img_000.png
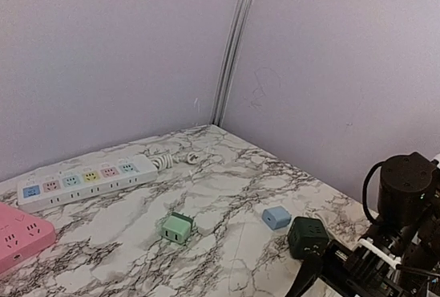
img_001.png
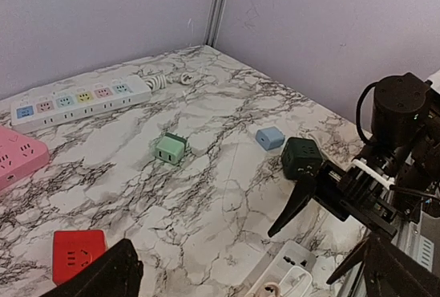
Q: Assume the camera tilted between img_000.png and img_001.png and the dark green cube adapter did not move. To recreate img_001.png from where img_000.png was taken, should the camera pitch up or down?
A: down
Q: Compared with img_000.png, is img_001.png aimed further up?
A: no
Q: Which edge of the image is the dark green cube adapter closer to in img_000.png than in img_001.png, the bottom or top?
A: bottom
